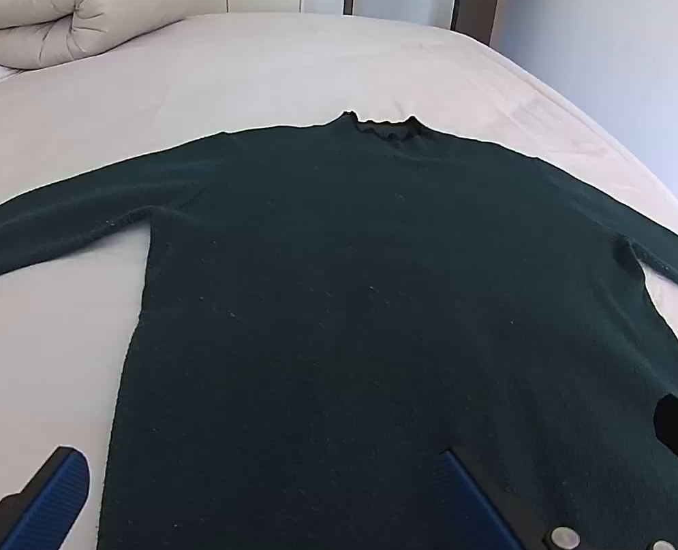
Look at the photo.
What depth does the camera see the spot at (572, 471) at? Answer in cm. Seen from the camera, the spot at (572, 471) lies at a depth of 23.6 cm.
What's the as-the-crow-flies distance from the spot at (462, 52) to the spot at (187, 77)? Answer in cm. Going straight from the spot at (462, 52) to the spot at (187, 77) covers 76.4 cm.
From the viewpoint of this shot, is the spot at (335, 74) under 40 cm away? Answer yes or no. No.
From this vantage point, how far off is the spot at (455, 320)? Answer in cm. The spot at (455, 320) is at a depth of 31.3 cm.
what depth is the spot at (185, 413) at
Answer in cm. The estimated depth of the spot at (185, 413) from the camera is 22.9 cm.
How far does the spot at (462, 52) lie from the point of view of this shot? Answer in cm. From the lens, the spot at (462, 52) is about 102.6 cm away.
